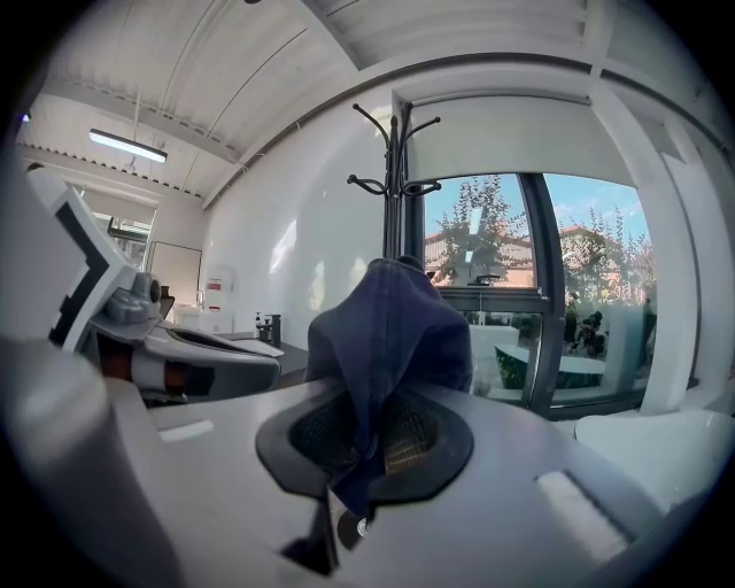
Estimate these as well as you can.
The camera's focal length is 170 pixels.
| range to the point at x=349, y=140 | 939 mm |
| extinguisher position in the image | no extinguisher in this image |
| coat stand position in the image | x=393, y=196 |
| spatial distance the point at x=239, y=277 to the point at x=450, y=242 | 1741 mm |
